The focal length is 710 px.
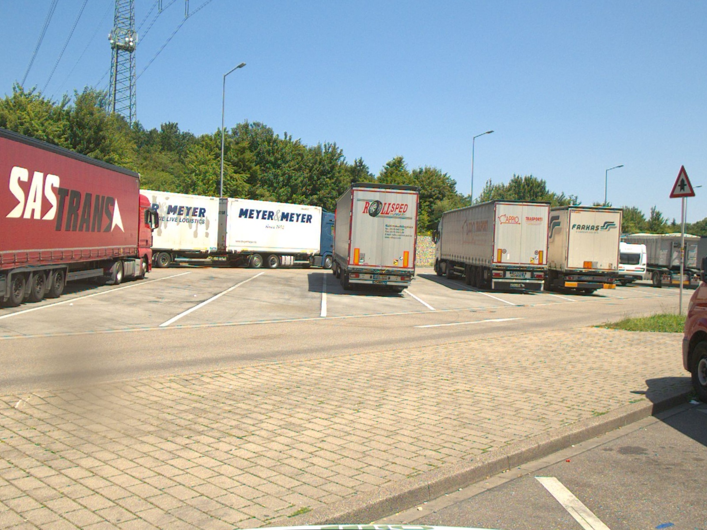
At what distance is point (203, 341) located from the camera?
12.6 m

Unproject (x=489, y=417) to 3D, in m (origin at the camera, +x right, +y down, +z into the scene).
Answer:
(1.24, 1.33, 6.57)

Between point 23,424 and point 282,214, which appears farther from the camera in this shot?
point 282,214

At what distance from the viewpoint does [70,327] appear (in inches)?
572

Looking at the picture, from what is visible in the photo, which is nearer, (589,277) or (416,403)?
(416,403)

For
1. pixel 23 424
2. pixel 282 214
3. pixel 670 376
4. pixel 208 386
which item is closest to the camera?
pixel 23 424

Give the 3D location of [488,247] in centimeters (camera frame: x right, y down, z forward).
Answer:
(622, -76, 3306)

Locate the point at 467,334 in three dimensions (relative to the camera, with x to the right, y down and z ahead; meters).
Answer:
(2.31, 1.34, 14.47)

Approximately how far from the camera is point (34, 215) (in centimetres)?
1805

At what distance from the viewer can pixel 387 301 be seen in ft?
79.7

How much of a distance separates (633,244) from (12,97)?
1558 inches

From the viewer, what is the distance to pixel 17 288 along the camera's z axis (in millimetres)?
17611

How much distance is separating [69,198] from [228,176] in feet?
109

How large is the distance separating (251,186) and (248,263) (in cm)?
1226

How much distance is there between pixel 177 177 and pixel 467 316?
37.2 meters

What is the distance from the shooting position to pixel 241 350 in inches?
446

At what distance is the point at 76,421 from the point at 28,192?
43.9 ft

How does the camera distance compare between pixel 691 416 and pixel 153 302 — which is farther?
pixel 153 302

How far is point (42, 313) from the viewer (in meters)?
16.5

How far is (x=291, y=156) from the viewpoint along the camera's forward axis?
193 feet

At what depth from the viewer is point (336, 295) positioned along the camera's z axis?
25.9 meters

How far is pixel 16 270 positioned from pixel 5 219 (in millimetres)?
1356

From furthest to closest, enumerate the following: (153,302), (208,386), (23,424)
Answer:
(153,302)
(208,386)
(23,424)
